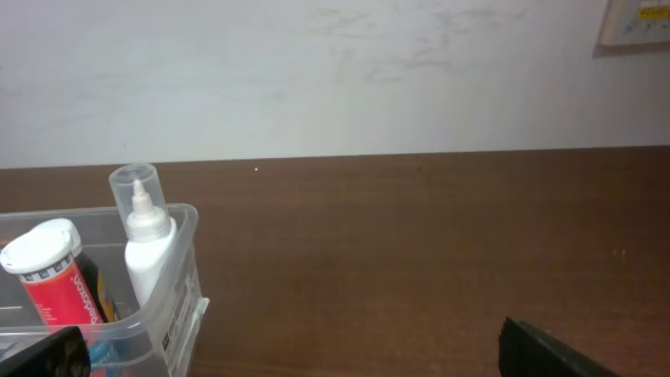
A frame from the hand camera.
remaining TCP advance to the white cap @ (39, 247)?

The fingertips would come level with the white cap @ (39, 247) after a forward move of 15.4 centimeters.

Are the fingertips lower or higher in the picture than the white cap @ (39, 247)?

In the picture, the fingertips appear lower than the white cap @ (39, 247).

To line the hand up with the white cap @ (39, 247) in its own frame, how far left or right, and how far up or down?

To center the white cap @ (39, 247) on the tool axis, the gripper moves 16.1 centimeters to the left and 6.5 centimeters down.

